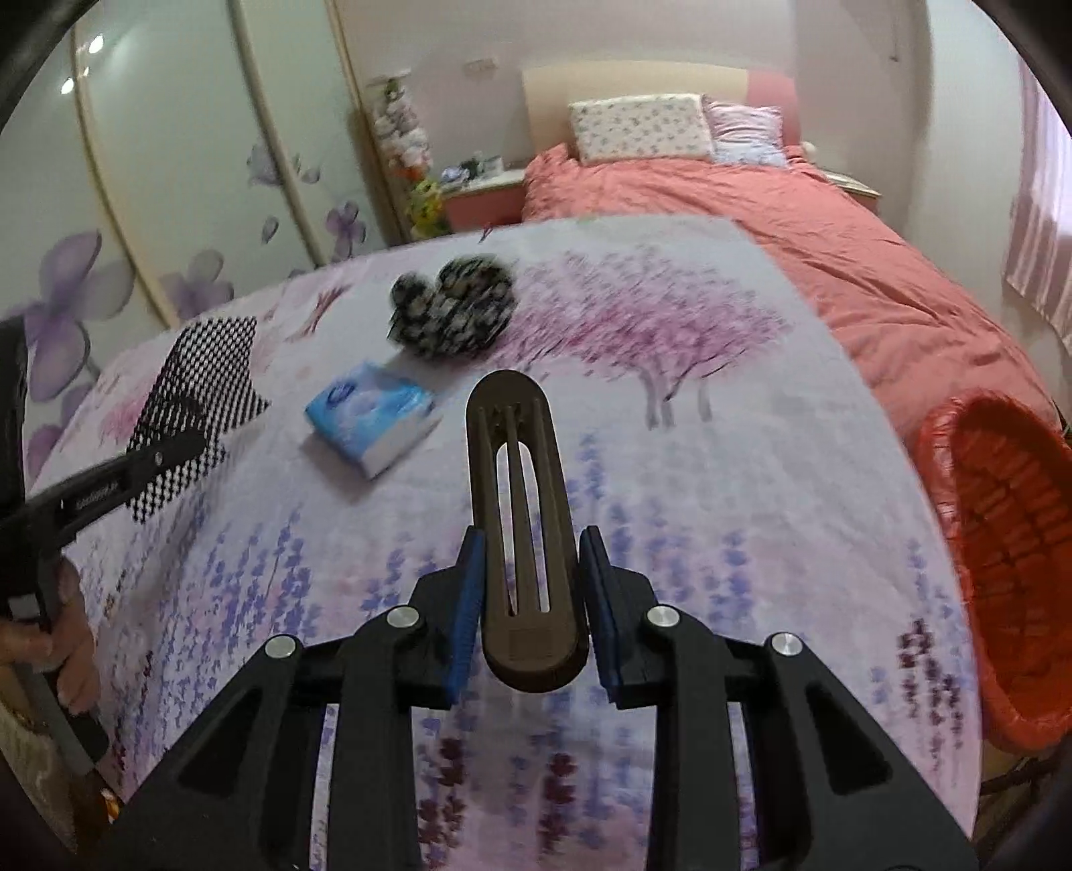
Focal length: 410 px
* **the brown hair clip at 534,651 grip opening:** 0.024 metres
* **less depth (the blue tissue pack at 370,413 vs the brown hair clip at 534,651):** the brown hair clip
